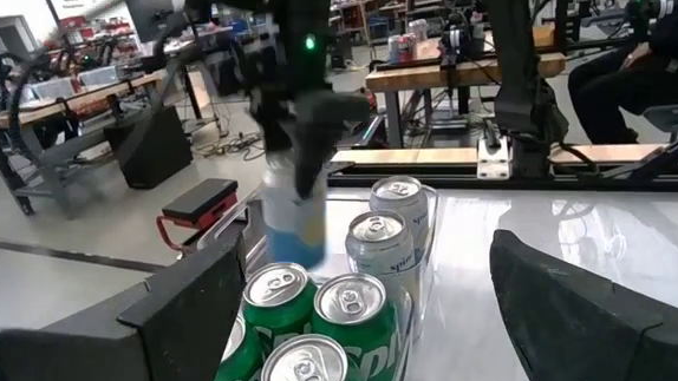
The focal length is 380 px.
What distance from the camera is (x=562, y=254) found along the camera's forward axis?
18.44 inches

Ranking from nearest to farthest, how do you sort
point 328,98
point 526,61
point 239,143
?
point 328,98 < point 526,61 < point 239,143

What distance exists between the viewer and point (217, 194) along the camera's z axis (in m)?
2.115

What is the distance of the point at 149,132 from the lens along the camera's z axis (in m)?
3.261

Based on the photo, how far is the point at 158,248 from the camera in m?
2.394

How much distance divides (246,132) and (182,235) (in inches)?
88.34

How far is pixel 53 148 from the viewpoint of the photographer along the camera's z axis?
10.180 feet

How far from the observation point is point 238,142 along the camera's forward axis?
3942 millimetres

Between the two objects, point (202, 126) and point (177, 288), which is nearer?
point (177, 288)

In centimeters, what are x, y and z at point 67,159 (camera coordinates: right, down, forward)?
(-232.2, -26.3, 321.6)

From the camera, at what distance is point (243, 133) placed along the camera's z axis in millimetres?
4123

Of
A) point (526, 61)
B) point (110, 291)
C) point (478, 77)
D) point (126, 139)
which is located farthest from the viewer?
point (126, 139)

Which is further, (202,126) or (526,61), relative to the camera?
(202,126)

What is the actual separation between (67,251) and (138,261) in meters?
0.685

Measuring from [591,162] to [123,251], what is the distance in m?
2.584

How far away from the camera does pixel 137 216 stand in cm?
285.9

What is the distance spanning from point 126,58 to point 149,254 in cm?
242.0

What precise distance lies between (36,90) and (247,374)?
3871 mm

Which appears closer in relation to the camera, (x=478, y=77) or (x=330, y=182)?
(x=330, y=182)

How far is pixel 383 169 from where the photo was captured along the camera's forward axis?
29.67 inches

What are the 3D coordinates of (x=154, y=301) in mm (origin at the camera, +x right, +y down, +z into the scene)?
(-33, 20, 67)

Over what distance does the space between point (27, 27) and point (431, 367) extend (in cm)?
512.5

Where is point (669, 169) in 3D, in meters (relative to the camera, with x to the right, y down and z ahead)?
(0.458, -0.030, 0.531)
